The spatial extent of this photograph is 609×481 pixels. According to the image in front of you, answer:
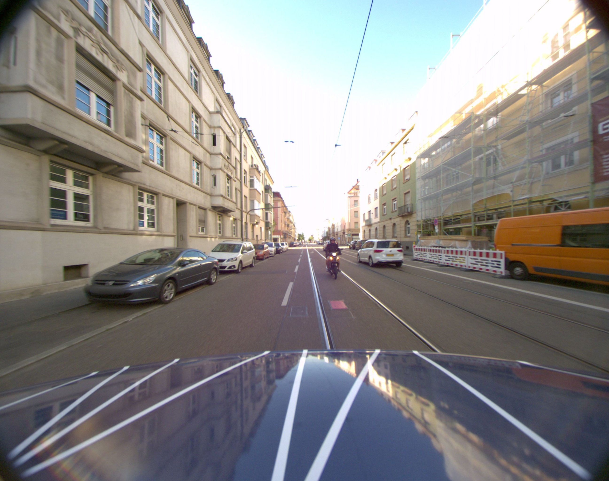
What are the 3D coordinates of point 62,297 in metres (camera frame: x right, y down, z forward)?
(-7.23, 1.62, 6.37)

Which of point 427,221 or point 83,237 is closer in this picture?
point 83,237

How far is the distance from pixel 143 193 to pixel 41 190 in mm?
4066

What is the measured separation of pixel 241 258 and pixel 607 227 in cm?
1299

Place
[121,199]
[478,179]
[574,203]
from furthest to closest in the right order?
[478,179]
[574,203]
[121,199]

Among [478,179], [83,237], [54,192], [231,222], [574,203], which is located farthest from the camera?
[231,222]

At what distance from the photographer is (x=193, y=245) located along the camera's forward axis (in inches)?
554

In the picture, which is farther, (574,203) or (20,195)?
(574,203)

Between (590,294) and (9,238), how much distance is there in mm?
16143

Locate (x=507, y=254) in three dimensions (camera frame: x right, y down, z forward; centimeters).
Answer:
(795, 44, 840)

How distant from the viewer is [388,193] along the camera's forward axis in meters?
32.5

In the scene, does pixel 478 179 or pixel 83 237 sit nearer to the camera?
pixel 83 237

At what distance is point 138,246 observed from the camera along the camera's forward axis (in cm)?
949

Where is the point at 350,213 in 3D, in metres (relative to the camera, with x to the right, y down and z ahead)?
(13.26, -8.88, 63.78)

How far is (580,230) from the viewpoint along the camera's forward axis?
6248 mm

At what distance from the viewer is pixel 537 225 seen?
7.38m

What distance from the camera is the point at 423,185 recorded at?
63.7 ft

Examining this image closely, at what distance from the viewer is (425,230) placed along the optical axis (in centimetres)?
2258

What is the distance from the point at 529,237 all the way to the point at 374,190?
33.2 metres

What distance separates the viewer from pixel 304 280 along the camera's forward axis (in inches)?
367

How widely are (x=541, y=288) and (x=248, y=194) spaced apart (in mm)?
26607

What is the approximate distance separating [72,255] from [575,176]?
20.6 metres

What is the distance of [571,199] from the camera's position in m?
10.2
